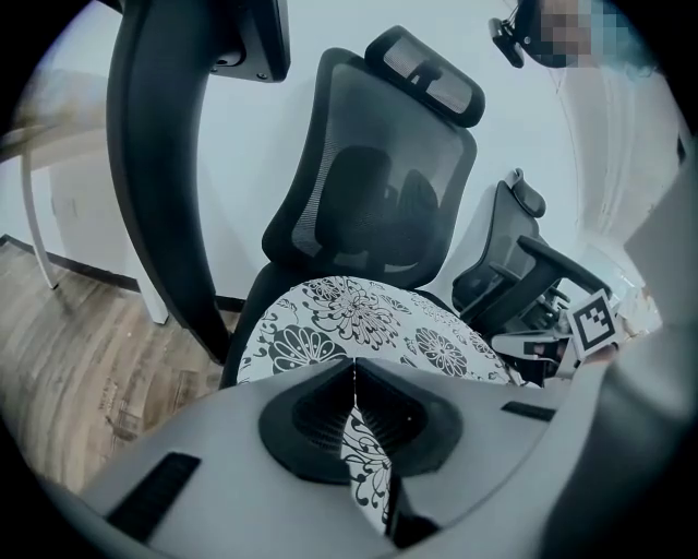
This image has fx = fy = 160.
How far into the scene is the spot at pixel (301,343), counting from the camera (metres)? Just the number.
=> 0.149
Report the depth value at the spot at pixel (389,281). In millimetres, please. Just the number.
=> 457
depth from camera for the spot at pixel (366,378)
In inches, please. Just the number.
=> 3.5
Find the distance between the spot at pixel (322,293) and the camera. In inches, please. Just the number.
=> 9.2
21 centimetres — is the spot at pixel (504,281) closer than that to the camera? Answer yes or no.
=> No
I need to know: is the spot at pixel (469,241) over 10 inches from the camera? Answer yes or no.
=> Yes
